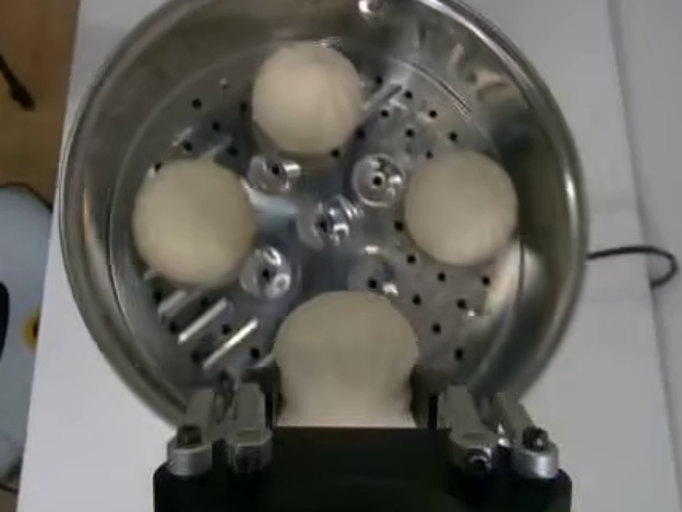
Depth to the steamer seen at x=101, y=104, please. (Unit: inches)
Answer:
11.4 inches
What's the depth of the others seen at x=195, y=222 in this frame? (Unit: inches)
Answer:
11.9 inches
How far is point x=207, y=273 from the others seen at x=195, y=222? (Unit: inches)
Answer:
1.3 inches
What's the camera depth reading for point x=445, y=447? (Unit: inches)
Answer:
6.2 inches
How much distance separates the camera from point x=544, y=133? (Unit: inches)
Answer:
12.5 inches
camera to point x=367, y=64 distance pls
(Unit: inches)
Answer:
15.5 inches
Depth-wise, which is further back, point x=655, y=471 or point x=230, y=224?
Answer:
point x=655, y=471
